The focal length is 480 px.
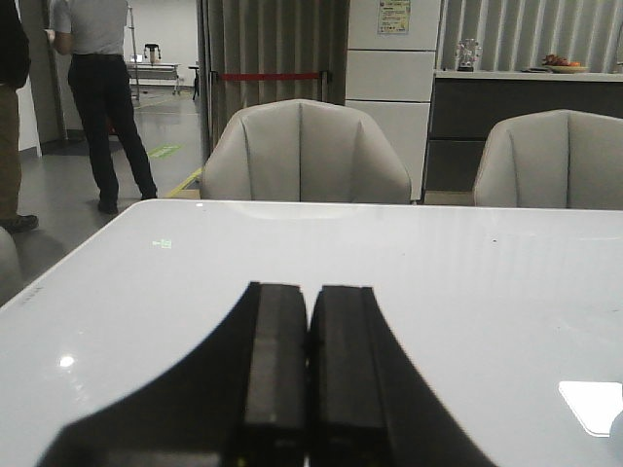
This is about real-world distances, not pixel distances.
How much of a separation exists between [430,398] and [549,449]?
34.0cm

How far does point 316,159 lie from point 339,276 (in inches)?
23.31

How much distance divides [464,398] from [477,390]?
17 mm

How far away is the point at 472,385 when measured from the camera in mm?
414

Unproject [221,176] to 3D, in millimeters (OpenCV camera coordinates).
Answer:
(-204, -80, 1072)

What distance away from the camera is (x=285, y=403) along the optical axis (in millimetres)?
75

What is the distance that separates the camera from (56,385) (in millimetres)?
405

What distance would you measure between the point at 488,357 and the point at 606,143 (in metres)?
0.822

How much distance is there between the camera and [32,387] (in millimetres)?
403

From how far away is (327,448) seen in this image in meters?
0.069

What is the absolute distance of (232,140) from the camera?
1.126 meters

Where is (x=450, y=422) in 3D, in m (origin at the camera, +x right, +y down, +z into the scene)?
(0.020, 0.031, 0.071)

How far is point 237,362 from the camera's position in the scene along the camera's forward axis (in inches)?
3.22

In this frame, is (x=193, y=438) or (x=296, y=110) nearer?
(x=193, y=438)

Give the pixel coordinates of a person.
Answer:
(102, 92)

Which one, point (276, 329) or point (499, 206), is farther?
point (499, 206)

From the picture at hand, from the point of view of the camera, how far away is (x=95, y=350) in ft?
1.492

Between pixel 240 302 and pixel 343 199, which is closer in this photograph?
pixel 240 302
